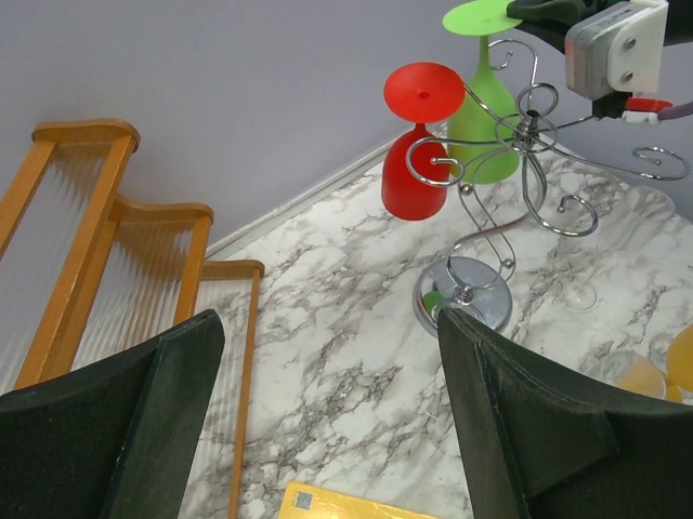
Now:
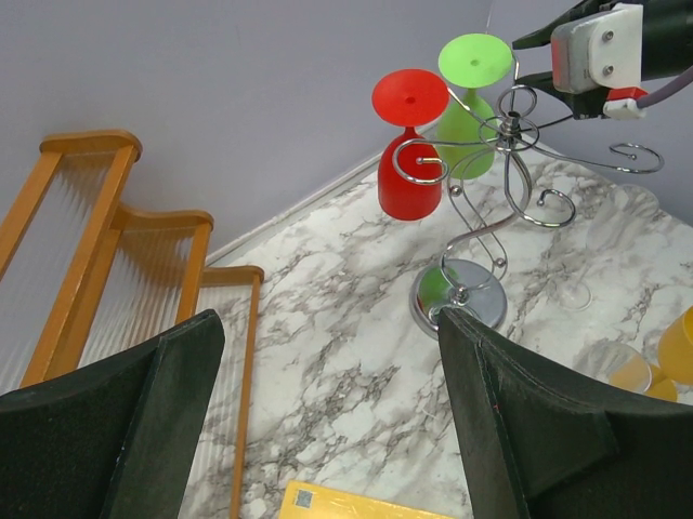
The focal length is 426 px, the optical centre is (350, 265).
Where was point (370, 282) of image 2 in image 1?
[373, 279]
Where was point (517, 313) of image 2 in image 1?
[522, 313]
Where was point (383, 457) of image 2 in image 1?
[385, 459]
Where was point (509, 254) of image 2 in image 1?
[516, 254]
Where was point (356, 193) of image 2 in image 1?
[360, 185]
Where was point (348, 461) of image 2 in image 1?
[348, 462]
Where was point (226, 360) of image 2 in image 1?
[225, 356]
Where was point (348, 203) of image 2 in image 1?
[351, 196]
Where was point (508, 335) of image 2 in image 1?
[512, 336]
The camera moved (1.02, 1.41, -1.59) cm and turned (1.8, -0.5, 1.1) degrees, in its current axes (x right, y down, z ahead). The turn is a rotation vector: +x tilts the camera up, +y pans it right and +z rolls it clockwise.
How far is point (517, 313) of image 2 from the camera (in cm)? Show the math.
In image 1: (522, 313)
Lens distortion: small
With the camera's turn undone = (522, 313) rotated by (-1.8, 0.5, -1.1) degrees = (528, 323)
Disparity in x = 528 - 517 = 11 px
Pixels from centre = 528 - 350 = 178 px
Depth = (focal length * move right - pixels from centre * move ahead) / disparity = (426 * 1.02 - 178 * (-1.59)) / 11 = (434.52 - (-283.02)) / 11 = 717.54 / 11 = 65.2 cm
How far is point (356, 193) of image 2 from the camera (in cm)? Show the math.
In image 1: (360, 185)
Lens distortion: small
With the camera's turn undone = (360, 185) rotated by (-1.8, 0.5, -1.1) degrees = (362, 199)
Disparity in x = 362 - 356 = 6 px, too small to triangulate
Estimated depth ≈ 81.6 cm
